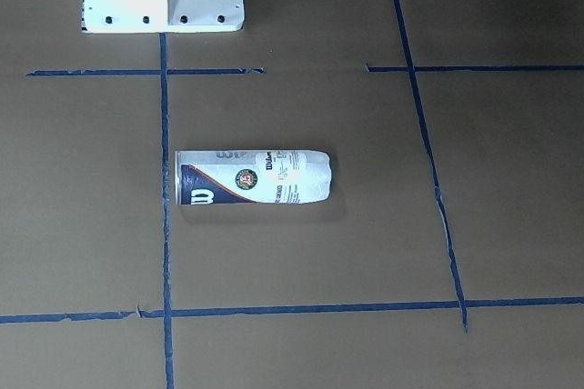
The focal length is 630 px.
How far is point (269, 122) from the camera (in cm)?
96.7
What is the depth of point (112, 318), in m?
0.83
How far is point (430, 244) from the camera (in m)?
0.89
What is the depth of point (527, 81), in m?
1.02
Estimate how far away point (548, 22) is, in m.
1.07
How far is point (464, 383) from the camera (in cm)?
81.4
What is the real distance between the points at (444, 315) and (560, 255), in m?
0.20
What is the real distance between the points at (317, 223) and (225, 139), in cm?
19.1
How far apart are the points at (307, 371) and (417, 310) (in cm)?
17.5
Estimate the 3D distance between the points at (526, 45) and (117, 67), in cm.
68.3
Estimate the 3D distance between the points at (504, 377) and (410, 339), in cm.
12.7
